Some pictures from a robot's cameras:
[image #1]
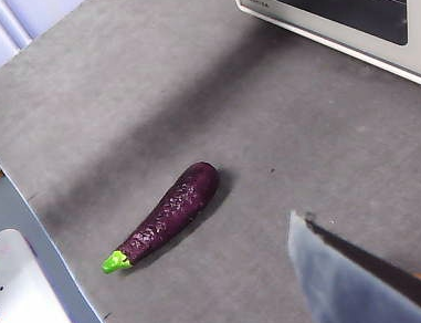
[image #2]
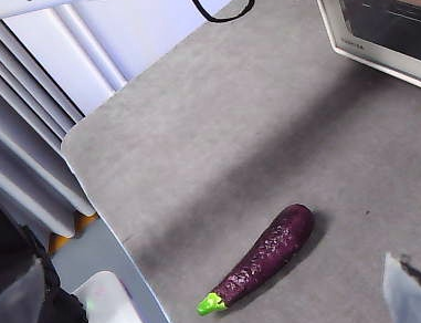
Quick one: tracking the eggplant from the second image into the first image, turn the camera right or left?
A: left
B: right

A: left

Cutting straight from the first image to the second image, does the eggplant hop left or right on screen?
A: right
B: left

A: right

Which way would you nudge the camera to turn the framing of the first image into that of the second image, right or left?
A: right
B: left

B: left

